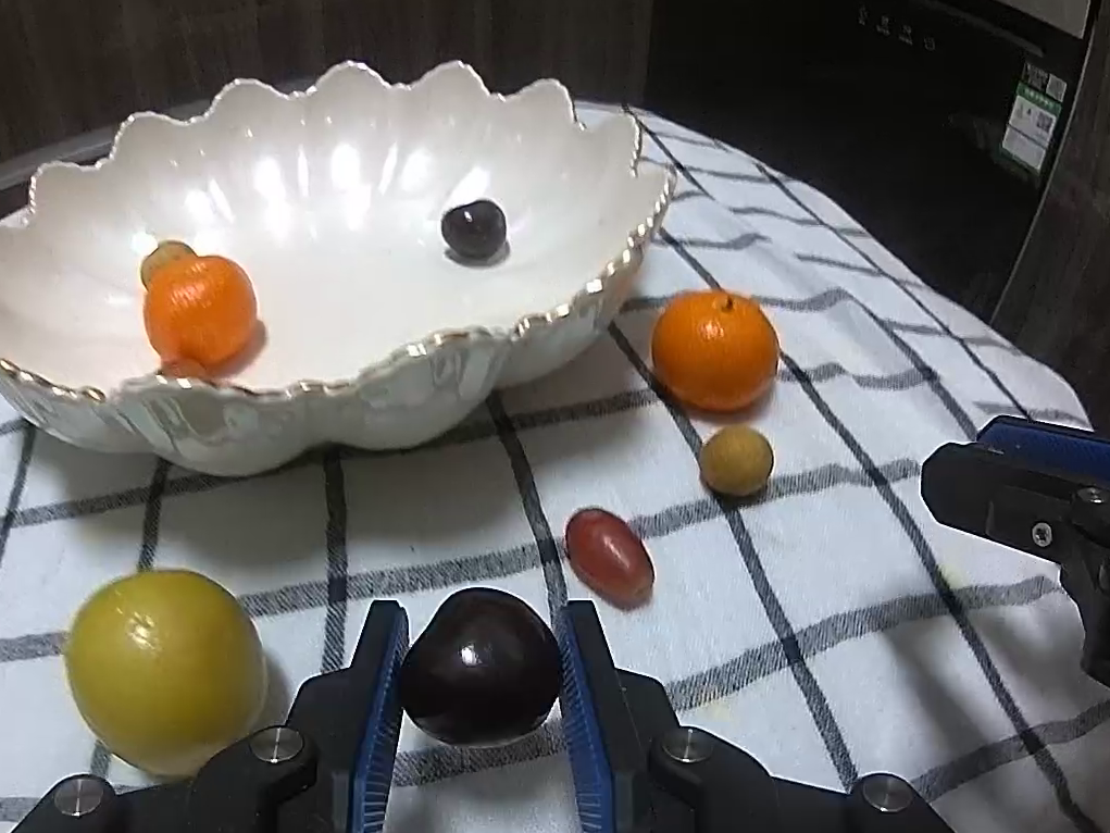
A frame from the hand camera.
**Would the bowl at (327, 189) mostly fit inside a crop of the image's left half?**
Yes

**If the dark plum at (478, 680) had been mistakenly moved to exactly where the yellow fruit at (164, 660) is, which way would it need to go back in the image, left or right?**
Right

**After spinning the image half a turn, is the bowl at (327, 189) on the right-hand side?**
Yes

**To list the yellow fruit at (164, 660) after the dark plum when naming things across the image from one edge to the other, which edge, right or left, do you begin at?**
Right

